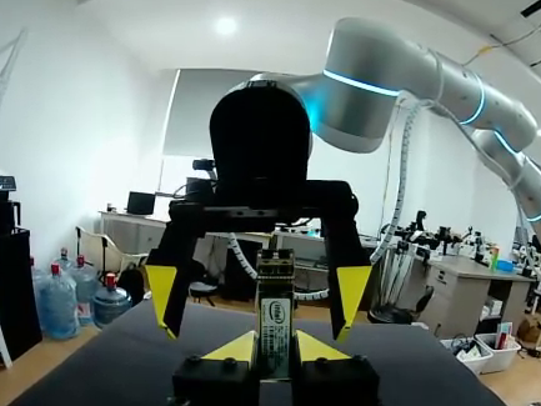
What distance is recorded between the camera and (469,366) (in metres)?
1.117

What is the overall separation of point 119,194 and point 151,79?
1.530 m

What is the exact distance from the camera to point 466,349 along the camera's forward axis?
1257 mm

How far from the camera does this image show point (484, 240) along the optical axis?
2.243 meters

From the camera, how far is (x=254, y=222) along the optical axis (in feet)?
0.628

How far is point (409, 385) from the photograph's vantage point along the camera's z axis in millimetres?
299

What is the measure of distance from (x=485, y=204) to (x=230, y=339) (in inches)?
131.58

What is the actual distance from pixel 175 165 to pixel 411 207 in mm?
2814

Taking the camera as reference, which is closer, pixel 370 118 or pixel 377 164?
pixel 370 118

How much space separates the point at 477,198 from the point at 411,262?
5.151 ft

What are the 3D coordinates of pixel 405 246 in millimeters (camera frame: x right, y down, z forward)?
(1255, 380, 2192)

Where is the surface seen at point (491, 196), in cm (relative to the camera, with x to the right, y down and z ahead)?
(262.7, -17.2, 232.1)

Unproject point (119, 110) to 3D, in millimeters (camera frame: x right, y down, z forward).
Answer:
(-1630, -1052, 2402)

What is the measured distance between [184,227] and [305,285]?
2.728 m

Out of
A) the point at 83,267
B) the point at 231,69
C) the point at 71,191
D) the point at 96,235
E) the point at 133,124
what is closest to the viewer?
the point at 83,267

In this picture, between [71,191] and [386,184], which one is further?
[386,184]

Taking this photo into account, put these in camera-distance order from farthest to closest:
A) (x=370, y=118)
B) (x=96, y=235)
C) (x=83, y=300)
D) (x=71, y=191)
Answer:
(x=71, y=191), (x=96, y=235), (x=83, y=300), (x=370, y=118)

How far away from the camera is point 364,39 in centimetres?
23.1

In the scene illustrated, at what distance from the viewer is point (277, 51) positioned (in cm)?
243.0

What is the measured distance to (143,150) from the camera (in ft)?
9.881

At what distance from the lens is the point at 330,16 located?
1.720m

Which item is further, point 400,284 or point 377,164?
point 377,164

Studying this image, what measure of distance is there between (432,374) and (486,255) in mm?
2792
